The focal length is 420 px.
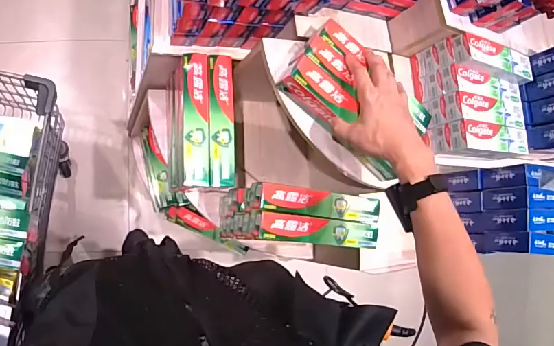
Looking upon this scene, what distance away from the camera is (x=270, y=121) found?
1002 millimetres

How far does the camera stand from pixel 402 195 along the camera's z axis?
540 mm

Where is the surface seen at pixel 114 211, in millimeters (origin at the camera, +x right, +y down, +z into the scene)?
(-569, 133, 1406)

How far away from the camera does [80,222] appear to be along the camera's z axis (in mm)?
1349

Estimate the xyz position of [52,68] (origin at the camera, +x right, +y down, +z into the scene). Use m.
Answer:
(-0.814, -0.408, 1.374)

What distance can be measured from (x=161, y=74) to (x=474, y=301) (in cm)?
74.3

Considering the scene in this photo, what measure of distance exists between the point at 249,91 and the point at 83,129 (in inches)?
29.16

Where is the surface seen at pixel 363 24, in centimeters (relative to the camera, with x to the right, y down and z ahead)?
(17.0, -27.2, 74.3)

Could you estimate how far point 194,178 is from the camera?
2.307 ft

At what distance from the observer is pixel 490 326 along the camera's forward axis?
16.06 inches

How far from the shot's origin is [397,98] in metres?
0.597

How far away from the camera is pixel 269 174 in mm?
998

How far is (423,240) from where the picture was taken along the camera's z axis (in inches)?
19.77

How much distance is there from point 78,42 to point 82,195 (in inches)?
23.31

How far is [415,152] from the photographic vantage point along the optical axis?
1.739 feet

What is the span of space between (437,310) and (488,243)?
49.0 cm
